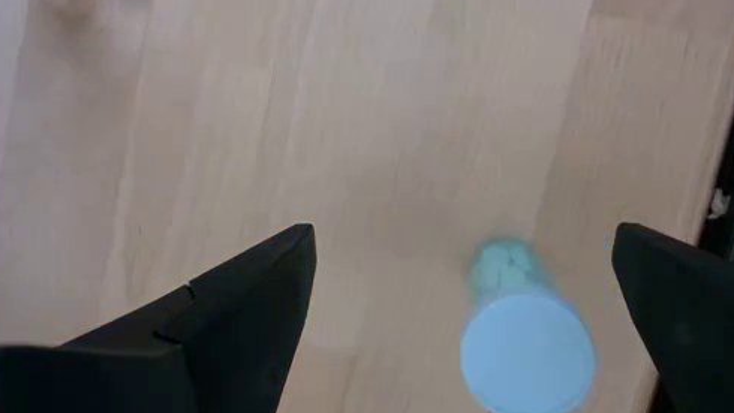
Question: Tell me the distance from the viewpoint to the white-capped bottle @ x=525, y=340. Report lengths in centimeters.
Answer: The camera is 9 cm from the white-capped bottle @ x=525, y=340.

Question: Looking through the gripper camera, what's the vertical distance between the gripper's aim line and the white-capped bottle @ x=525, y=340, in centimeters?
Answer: Jog 1 cm down.

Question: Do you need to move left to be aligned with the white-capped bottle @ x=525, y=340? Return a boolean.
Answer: False

